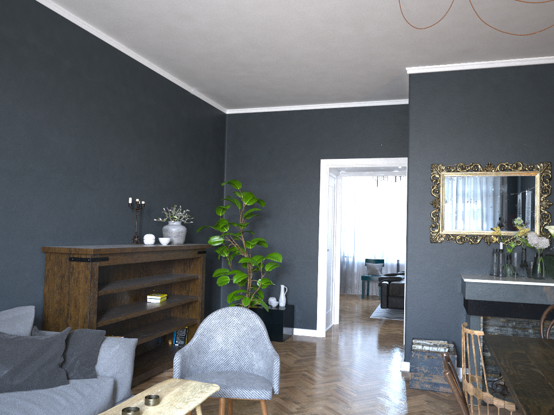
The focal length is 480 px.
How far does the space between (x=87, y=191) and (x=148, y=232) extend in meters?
0.99

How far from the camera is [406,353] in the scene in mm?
4716

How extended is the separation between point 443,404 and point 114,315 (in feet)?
8.91

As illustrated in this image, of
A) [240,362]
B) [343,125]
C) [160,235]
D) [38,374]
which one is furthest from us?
[343,125]

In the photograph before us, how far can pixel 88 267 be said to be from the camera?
11.2ft

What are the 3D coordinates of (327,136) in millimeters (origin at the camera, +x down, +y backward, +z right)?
(-1014, -6216, 655)

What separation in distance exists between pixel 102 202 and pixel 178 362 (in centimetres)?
188

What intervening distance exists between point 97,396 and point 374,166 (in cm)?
430

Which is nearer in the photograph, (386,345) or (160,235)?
(160,235)

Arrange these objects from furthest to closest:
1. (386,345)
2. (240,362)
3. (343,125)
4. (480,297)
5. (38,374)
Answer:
(343,125), (386,345), (480,297), (240,362), (38,374)

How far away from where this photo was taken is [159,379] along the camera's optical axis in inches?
166

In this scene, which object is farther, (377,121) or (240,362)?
(377,121)

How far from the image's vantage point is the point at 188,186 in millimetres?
5651

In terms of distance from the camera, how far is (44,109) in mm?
3549

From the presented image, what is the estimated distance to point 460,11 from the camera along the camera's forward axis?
141 inches

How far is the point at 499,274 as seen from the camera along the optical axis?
4.30 meters

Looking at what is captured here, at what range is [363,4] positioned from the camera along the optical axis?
11.5ft

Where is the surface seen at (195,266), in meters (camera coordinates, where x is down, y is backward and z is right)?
(0.56, -5.17, -0.88)

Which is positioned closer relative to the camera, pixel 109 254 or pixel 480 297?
pixel 109 254

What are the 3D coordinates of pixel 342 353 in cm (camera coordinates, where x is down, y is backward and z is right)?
(153, -529, 72)

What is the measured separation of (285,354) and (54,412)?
9.97 ft

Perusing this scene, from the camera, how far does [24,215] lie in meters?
3.39

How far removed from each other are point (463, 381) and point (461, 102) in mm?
3010
